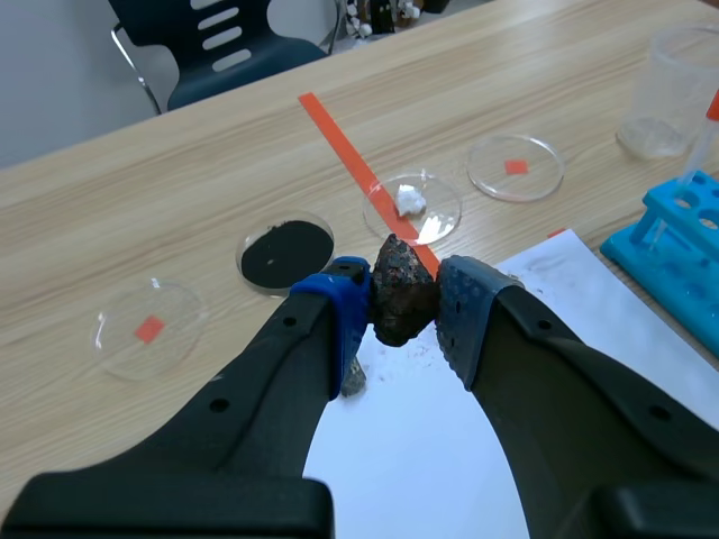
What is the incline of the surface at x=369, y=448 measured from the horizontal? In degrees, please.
0
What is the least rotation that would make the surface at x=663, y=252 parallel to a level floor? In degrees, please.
3
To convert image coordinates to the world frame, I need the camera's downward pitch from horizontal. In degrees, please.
54
